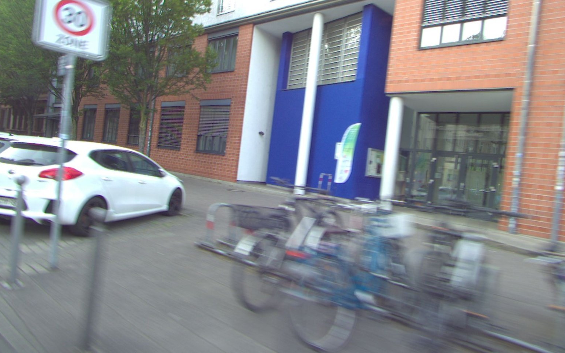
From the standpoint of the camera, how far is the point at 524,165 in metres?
9.06

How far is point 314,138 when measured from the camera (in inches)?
566

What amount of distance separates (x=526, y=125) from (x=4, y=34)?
21.0 meters

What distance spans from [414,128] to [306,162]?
4869 mm

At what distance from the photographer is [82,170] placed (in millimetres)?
5725

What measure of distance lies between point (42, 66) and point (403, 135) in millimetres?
16442

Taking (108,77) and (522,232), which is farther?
(108,77)

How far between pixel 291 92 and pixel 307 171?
11.9 ft

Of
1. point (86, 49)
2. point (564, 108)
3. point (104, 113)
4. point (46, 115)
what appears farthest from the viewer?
point (46, 115)

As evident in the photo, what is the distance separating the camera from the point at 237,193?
13446 millimetres

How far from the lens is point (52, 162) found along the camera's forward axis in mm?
5550

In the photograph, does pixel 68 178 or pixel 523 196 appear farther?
pixel 523 196

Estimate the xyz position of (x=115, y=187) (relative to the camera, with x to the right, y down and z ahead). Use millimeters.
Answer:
(-2877, 182, 6329)

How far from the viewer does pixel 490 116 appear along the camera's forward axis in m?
13.2

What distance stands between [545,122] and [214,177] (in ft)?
42.0

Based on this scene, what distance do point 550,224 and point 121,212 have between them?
9651 millimetres

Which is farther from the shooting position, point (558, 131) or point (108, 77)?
point (108, 77)

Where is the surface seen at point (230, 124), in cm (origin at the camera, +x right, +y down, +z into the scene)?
(-237, -227, 1651)

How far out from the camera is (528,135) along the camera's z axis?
29.6ft

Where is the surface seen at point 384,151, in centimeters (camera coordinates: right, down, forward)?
(393, -94, 1388)

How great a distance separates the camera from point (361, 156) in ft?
42.3

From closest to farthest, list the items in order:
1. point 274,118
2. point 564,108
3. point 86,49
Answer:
1. point 86,49
2. point 564,108
3. point 274,118

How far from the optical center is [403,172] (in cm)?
1434
